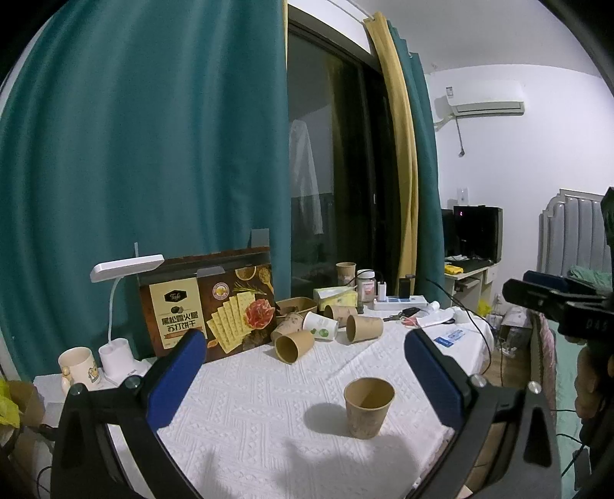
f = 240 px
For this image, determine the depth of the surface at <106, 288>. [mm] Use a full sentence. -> Looking through the camera, the surface at <106, 288> is about 428 mm away.
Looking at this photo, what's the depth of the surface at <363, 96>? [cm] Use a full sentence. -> The camera is separated from the surface at <363, 96> by 117.7 cm.
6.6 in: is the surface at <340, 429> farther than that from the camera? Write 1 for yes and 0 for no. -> 1
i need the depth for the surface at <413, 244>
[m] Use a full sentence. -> Along the camera's viewing axis, the surface at <413, 244> is 1.185 m out.
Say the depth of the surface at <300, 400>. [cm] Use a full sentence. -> The distance between the lens and the surface at <300, 400> is 38.1 cm.
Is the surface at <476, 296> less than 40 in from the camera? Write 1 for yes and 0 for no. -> 0
